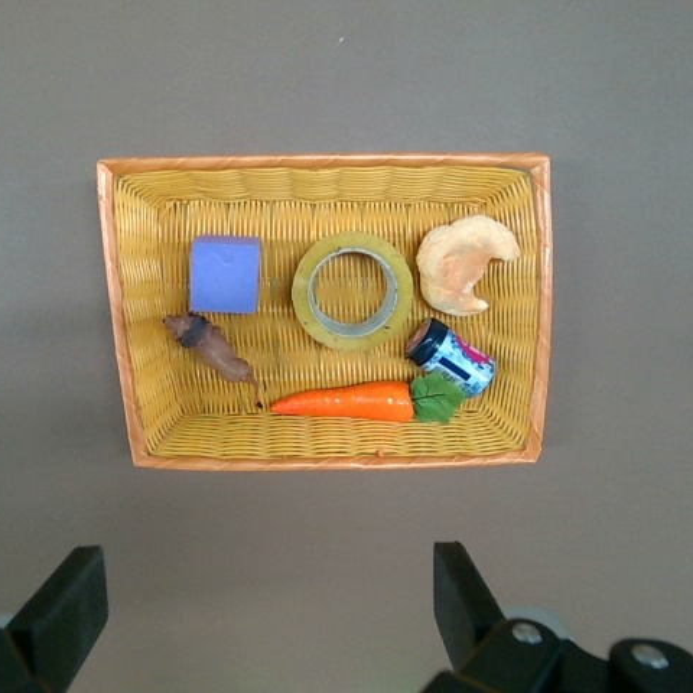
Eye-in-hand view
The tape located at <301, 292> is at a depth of 52 cm.
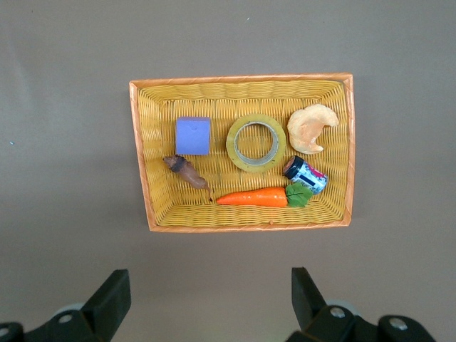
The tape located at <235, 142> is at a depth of 52 cm.
